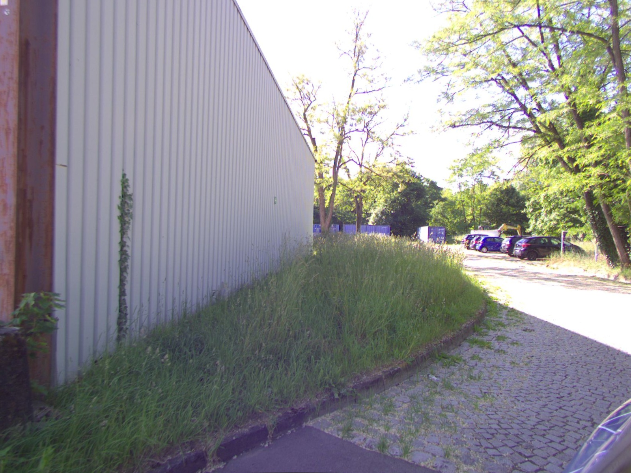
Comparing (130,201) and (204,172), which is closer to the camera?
(130,201)

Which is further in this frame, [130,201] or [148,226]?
[148,226]

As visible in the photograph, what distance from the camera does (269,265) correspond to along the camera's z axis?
963 centimetres

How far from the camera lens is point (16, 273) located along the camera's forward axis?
104 inches

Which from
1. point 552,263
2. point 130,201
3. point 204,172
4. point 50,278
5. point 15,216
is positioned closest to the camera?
point 15,216

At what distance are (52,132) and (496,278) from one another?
14.7m

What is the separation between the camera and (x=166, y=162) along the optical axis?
4.66 m

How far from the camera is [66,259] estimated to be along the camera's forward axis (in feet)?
10.4

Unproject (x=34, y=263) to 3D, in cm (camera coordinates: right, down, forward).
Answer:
(-220, 20, 296)

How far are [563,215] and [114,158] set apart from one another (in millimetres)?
51666

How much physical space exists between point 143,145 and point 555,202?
5397 cm

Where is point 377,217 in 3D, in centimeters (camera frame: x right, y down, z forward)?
(1145, -342, 7354)

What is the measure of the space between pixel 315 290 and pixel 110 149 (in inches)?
153

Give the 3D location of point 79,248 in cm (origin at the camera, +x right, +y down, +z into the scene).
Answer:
(-205, 10, 331)

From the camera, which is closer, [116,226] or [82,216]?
[82,216]

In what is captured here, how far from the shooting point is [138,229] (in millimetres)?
4153

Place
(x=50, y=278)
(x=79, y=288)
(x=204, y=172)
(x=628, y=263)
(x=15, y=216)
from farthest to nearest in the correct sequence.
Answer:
(x=628, y=263) → (x=204, y=172) → (x=79, y=288) → (x=50, y=278) → (x=15, y=216)

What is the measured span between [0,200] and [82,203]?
2.32 ft

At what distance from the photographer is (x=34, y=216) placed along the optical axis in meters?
2.96

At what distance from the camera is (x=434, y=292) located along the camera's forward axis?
7.32 metres

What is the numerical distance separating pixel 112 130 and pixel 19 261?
149 cm

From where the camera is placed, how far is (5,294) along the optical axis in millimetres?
2666

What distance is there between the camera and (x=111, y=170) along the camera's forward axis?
372 cm
